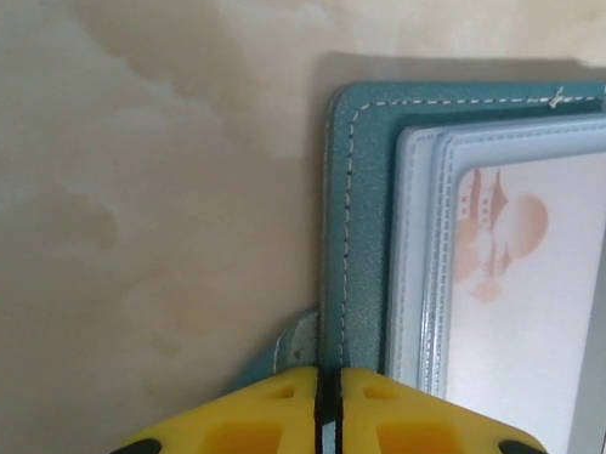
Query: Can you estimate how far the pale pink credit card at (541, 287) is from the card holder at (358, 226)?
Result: ~1.7 in
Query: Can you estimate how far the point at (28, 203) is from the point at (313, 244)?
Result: ~1.7 in
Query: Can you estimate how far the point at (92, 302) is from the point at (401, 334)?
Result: ~2.1 in
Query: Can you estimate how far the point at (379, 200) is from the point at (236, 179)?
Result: ~1.0 in
